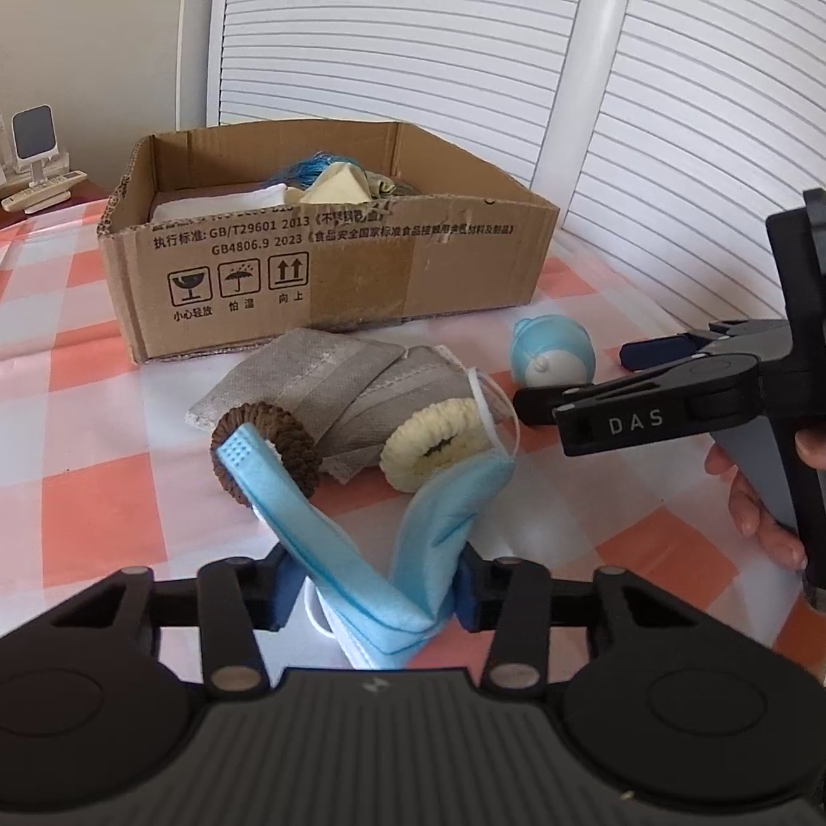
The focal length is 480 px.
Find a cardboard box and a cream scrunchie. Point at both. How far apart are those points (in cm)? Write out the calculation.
Cardboard box: pixel (223, 282), depth: about 21.3 cm
Cream scrunchie: pixel (442, 434), depth: about 17.2 cm
Offset in the image plane: about 12.1 cm
Depth offset = 21.3 - 17.2 = 4.1 cm
Total distance = sqrt(offset in the image plane^2 + depth offset^2) = sqrt(12.1^2 + 4.1^2) = 12.8 cm
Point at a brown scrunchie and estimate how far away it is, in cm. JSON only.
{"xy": [279, 428], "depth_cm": 17.5}
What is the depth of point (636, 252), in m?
0.436
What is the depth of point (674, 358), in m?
0.249
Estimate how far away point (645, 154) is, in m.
0.368
